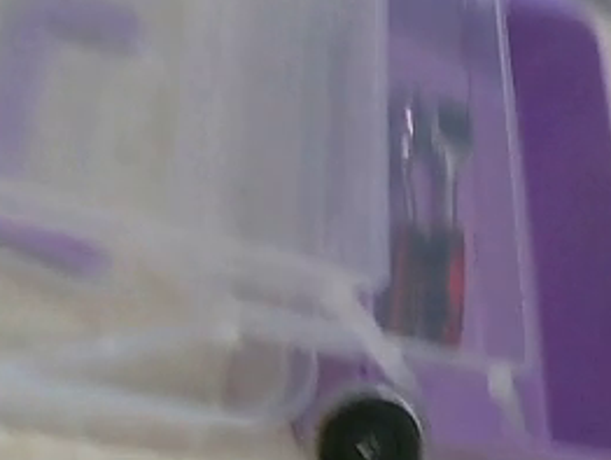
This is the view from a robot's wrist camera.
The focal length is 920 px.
How much distance separates the camera from the spot at pixel (66,346)? About 14.0 inches
How far are the spot at pixel (528,129) and the spot at pixel (66,346) from each other? About 11.8 inches
Would you say the spot at pixel (173,365) lies more than 22 inches from where the camera is? Yes or no? No
Estimate, in the real 3D scene, the distance from the spot at pixel (173,365) to the spot at pixel (311,134). About 5.8 inches
